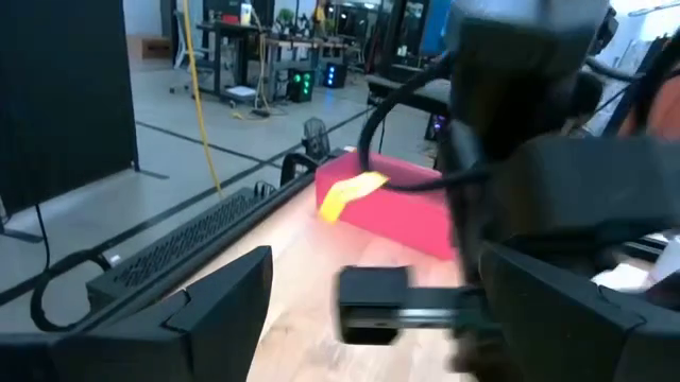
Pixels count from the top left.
In the direction the gripper is pointing, how far off is the red tray near (398, 208)?
14.8 inches
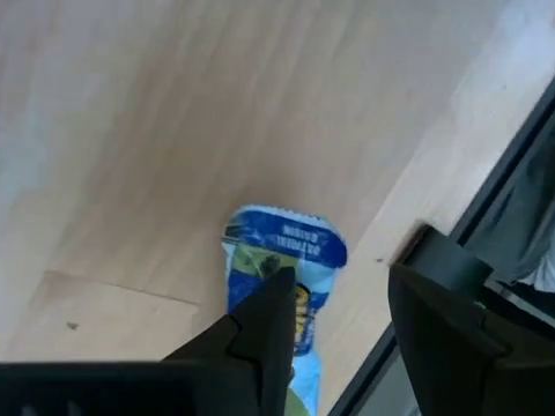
In the direction the gripper is pointing, how far off is the dark frame rail near (534, 127)?
2.3 inches
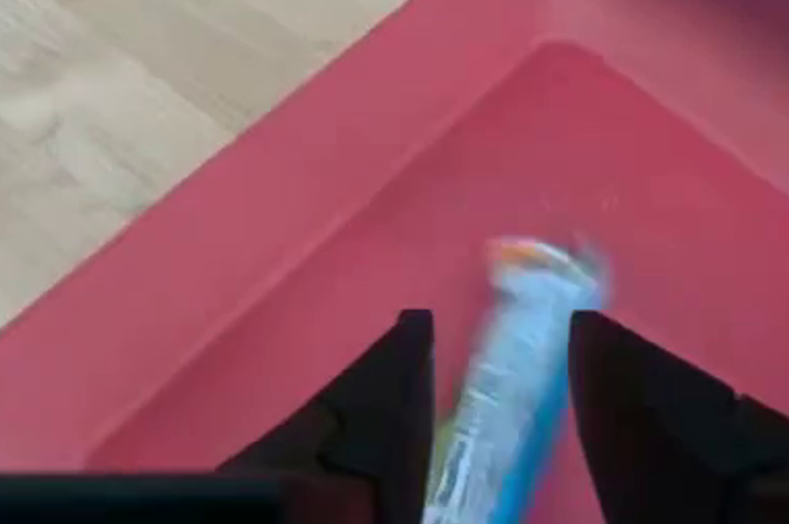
In the direction the gripper is pointing, how far off is the red tray near (746, 240)?
4.7 inches
